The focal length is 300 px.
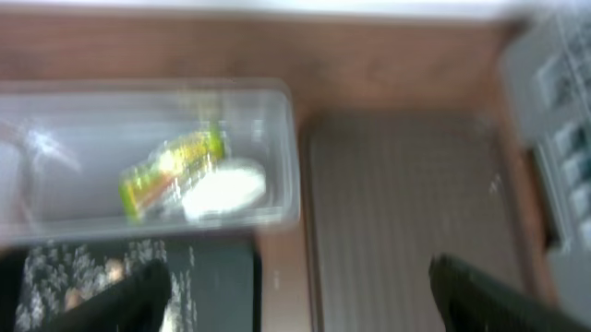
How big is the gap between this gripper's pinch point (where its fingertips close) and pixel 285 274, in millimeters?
286

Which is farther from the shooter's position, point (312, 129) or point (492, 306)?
point (312, 129)

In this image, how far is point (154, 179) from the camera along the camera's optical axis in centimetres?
34.7

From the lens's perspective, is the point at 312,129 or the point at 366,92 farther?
the point at 366,92

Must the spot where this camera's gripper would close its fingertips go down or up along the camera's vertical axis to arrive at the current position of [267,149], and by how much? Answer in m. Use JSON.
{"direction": "up", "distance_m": 0.056}

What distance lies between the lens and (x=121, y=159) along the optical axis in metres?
0.369

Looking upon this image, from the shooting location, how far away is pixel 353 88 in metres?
0.440

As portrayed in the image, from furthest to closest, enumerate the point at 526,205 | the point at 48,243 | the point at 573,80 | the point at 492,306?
the point at 526,205 > the point at 573,80 > the point at 48,243 > the point at 492,306

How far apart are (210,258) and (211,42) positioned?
29.9 centimetres

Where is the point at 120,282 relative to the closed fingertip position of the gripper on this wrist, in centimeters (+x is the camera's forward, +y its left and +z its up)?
(-1.9, 4.4, 0.4)

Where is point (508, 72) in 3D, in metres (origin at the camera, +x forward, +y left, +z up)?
(0.471, -0.334, 0.150)

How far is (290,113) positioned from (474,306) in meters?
0.361

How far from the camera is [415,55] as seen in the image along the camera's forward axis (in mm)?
469

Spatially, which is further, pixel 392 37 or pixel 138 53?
pixel 392 37

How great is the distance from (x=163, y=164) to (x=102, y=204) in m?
0.087

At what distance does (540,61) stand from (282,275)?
458 mm

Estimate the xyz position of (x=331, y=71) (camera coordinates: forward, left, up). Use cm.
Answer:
(44.3, -5.1, 14.1)

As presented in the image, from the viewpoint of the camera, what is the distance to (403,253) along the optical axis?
0.388m

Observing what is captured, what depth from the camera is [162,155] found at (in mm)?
364

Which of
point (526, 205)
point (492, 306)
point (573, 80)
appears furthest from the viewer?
point (526, 205)

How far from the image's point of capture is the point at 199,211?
0.351 m

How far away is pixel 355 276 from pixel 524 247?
0.245 metres

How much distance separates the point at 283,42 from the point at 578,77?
0.384 meters

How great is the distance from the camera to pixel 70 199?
0.350 meters

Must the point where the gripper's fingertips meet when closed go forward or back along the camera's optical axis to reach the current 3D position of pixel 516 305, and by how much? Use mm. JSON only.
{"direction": "back", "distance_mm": 34}

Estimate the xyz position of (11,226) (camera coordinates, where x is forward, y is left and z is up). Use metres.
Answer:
(0.330, 0.318, -0.066)

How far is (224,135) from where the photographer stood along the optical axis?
1.286ft
